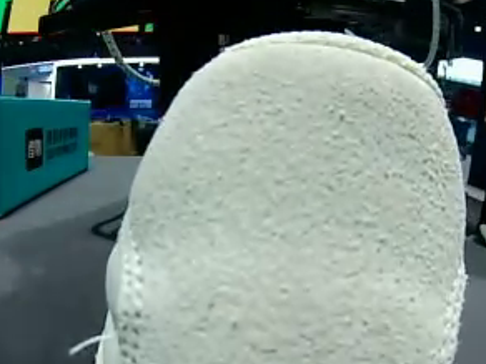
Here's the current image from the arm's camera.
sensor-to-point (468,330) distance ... 0.188 meters
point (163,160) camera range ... 0.058 meters
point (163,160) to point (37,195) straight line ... 0.480 meters
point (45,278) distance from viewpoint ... 0.221 meters
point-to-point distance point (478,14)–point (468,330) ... 4.343 meters
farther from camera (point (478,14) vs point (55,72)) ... point (55,72)
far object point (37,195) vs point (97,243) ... point (37,195)
